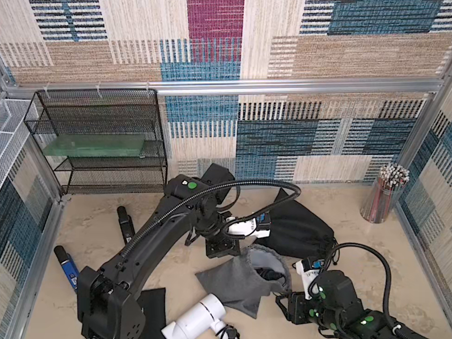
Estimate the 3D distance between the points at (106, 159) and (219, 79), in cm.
47.0
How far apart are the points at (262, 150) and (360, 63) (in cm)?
37.5
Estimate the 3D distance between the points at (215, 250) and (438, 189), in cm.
73.6
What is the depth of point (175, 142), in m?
1.14
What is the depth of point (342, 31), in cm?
86.9
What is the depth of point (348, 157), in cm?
119.3
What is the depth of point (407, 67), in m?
0.94
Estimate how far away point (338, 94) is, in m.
1.01
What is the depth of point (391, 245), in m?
1.09
